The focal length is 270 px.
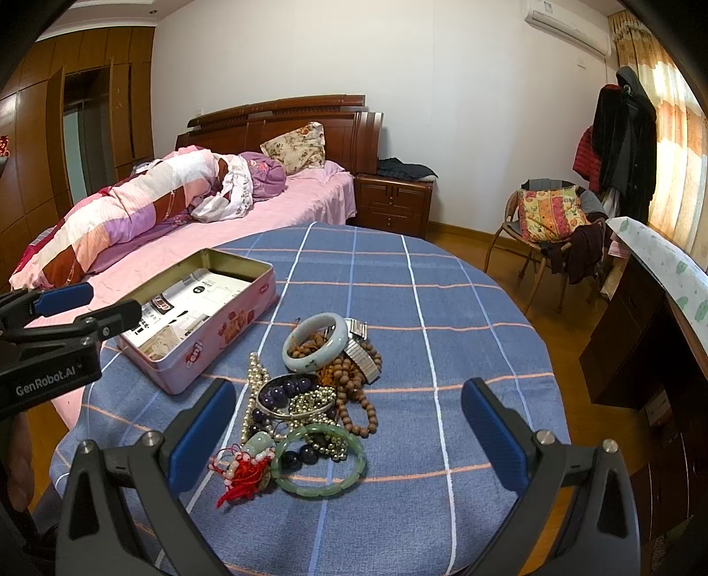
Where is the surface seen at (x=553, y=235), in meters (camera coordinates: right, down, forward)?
(1.050, -0.339, 1.037)

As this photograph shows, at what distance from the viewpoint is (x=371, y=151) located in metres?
1.675

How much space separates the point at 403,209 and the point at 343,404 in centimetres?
170.0

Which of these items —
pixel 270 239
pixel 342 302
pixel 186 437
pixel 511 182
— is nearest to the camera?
pixel 186 437

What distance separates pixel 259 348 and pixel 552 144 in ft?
7.892

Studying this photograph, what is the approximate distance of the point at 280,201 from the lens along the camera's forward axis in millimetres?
1226

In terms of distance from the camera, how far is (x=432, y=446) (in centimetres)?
19.1

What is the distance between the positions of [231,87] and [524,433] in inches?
111.60

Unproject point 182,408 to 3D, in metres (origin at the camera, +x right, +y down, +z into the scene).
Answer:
(-0.154, 0.100, 0.210)

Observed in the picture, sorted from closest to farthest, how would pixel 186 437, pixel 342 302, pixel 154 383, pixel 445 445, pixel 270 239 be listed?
pixel 186 437 → pixel 445 445 → pixel 154 383 → pixel 342 302 → pixel 270 239

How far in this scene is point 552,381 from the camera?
22.2cm

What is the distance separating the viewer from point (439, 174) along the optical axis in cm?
184.6

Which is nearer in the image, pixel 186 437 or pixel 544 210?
pixel 186 437

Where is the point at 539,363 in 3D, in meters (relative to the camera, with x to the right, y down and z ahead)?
(0.222, 0.069, 0.246)

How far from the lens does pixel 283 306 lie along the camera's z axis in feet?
1.127

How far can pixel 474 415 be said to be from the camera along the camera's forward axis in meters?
0.090

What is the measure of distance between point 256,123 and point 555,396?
2.402 m

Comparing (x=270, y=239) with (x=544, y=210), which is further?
(x=544, y=210)

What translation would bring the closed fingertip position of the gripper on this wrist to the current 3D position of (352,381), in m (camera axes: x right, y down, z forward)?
(0.006, 0.032, 0.100)

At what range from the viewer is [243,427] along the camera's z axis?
0.637ft

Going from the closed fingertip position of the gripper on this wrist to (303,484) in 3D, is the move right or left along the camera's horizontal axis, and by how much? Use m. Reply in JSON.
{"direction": "left", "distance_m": 0.032}

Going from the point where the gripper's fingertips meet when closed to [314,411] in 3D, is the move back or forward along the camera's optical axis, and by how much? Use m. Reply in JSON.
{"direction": "forward", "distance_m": 0.071}

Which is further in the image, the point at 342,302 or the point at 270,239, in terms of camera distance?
the point at 270,239

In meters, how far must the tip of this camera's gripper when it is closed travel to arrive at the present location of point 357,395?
0.112

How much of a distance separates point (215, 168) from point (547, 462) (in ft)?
4.518

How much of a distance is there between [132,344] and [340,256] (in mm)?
333

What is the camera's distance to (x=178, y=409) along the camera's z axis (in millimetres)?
208
